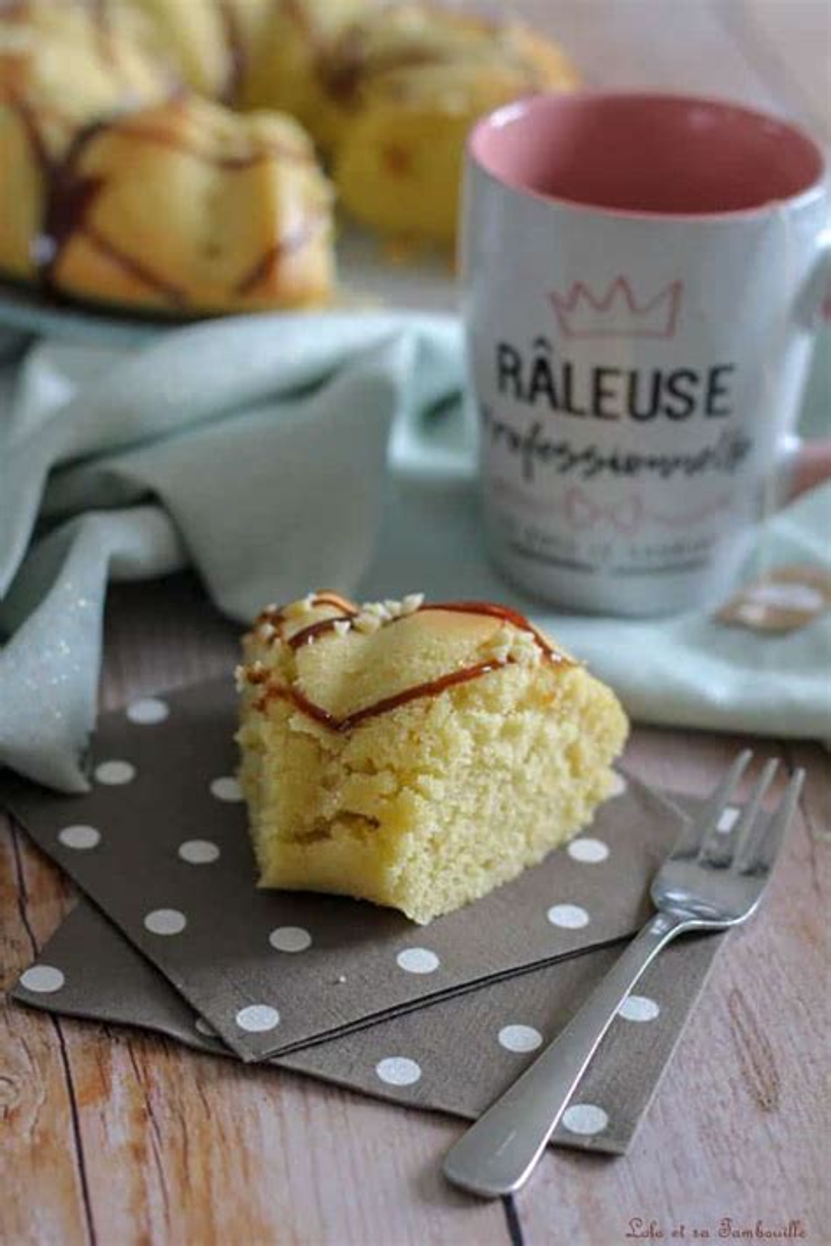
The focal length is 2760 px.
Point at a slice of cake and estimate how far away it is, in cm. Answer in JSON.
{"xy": [414, 747], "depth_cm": 56.7}
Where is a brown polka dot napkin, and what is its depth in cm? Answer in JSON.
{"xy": [423, 1038], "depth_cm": 54.5}
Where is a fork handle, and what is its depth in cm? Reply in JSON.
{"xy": [549, 1078], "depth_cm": 52.8}
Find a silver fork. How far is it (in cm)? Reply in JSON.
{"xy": [682, 905], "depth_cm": 57.9}
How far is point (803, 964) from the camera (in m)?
0.57
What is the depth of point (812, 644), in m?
0.67
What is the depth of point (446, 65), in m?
0.86
